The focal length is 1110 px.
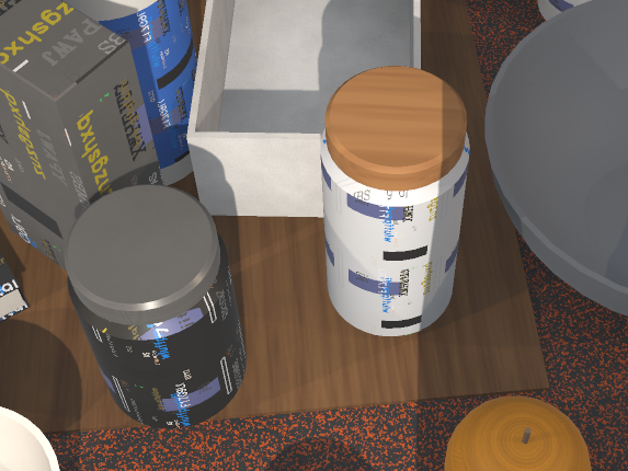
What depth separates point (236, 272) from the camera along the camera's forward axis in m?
0.560

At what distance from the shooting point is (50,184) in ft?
1.593

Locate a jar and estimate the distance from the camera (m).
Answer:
[157, 303], 0.426 m

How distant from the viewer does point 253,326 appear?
54.2cm

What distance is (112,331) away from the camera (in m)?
0.440

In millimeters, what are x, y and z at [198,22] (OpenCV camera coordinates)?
(-68, -127, 662)

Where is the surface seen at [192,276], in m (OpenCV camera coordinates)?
(-0.047, 0.016, 0.431)

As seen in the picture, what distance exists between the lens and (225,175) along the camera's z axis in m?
0.552

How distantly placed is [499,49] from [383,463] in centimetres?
26.6

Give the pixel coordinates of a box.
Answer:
(37,96)

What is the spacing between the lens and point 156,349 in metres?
0.446

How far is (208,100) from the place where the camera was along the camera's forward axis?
572 mm

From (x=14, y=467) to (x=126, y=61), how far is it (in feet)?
0.575

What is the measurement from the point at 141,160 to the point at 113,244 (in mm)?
56

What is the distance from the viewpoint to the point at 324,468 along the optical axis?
502mm

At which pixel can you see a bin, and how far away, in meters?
[294, 44], 0.644 meters
